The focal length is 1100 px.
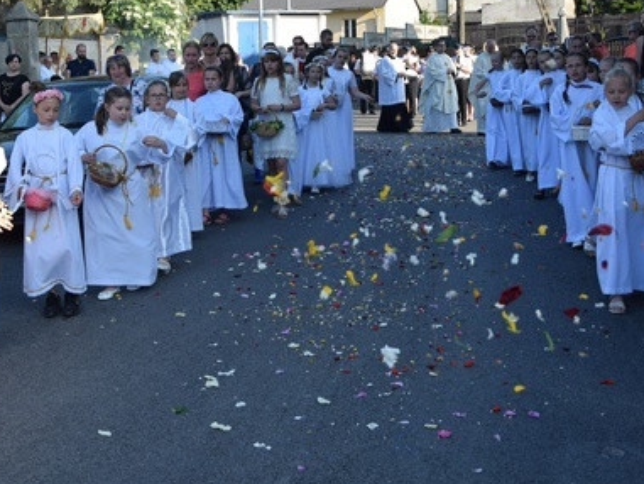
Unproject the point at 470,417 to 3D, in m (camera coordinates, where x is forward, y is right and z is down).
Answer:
(6.28, 0.83, 0.98)

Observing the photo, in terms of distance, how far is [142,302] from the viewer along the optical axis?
369 inches

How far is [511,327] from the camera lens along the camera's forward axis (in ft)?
27.0

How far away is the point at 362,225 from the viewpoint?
41.7ft

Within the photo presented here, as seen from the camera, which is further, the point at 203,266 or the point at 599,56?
the point at 599,56

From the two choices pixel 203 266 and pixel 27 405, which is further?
pixel 203 266

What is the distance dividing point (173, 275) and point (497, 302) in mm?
3199

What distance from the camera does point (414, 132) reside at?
2689 centimetres

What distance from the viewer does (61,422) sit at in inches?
246

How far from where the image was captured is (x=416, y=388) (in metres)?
6.82

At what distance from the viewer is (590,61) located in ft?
39.6

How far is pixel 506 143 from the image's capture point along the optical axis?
18.0m

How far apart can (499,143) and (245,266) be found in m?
8.46

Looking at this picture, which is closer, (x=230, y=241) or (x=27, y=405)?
(x=27, y=405)

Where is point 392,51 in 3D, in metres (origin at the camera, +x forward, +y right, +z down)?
(26.14, 1.67, -4.50)

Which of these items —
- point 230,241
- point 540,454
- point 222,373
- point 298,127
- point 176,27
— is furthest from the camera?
point 176,27

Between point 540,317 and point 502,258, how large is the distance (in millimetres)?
2276

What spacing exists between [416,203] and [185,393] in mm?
7922

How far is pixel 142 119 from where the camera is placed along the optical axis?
1059 cm

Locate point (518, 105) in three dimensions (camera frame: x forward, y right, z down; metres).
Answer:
(16.95, 2.98, -2.07)

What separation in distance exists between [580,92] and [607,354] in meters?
4.61

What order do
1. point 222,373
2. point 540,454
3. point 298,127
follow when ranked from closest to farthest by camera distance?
1. point 540,454
2. point 222,373
3. point 298,127

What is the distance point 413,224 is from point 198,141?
2643mm
